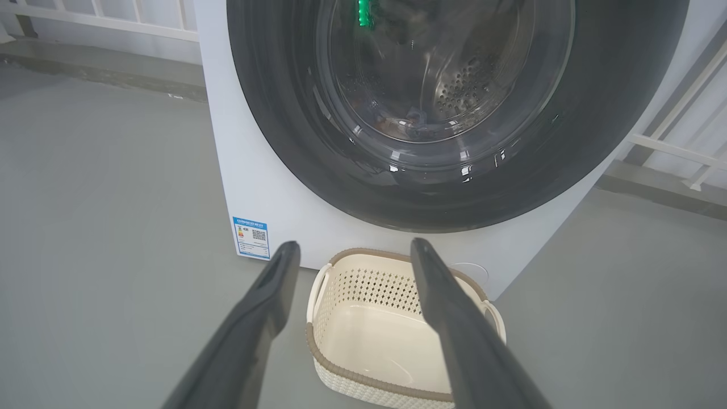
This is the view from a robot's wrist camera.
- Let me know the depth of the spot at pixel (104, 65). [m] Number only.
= 1.011
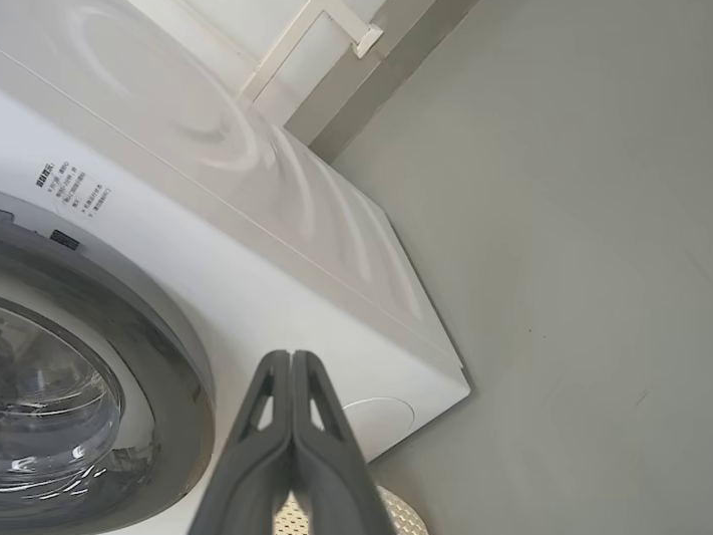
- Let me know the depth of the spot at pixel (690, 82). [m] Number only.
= 0.572
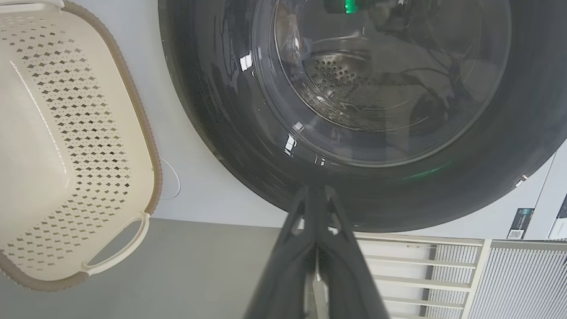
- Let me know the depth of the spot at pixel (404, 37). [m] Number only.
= 0.328
